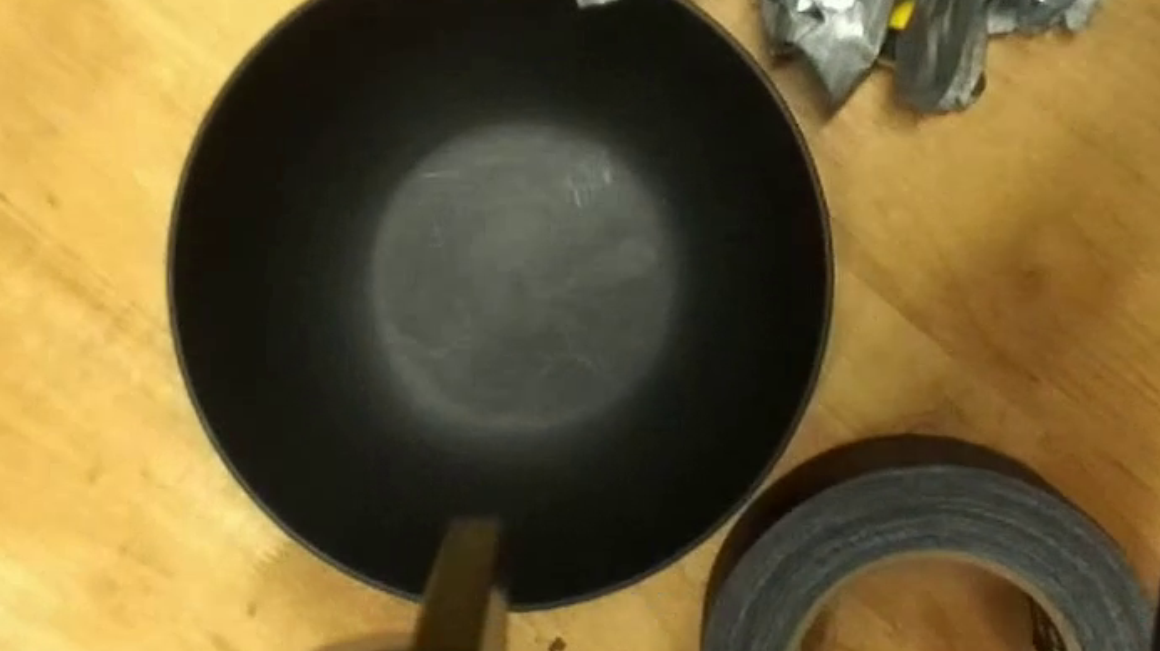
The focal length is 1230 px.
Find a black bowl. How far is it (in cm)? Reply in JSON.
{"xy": [504, 280], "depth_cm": 37.6}
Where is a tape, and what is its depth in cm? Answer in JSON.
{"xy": [898, 497], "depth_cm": 33.1}
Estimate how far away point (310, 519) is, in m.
0.33
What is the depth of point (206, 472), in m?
0.40
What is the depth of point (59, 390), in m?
0.40
